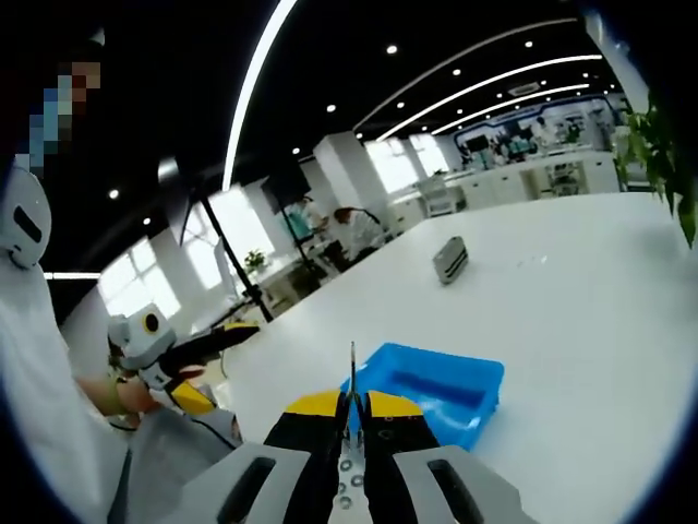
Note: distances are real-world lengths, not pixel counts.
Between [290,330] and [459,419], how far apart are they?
0.526 meters

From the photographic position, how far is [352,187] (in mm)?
3727

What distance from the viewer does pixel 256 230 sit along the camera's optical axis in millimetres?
4097

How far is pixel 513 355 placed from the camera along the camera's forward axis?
8.97 inches

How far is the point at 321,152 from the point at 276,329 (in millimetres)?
4032

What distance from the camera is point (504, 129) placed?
3.493 meters

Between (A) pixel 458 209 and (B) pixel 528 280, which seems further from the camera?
(A) pixel 458 209

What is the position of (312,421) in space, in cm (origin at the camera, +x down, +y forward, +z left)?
(5.1, 7.0, 1.4)

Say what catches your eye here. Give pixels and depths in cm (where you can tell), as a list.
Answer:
- tweezers (352, 389)
- container (431, 386): 25.0 cm

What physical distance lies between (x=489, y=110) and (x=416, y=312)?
20.868 ft

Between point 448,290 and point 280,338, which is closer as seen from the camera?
point 448,290

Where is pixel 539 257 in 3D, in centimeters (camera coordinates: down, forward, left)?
(-4.5, 37.0, -39.8)

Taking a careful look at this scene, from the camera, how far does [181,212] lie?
64.8cm

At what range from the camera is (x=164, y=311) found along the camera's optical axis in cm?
307.6

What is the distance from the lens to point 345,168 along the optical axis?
364.4 cm

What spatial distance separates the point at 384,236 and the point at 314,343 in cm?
201.1

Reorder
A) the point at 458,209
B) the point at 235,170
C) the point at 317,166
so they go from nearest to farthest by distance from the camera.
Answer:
the point at 458,209
the point at 235,170
the point at 317,166

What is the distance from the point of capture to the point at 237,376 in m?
0.499
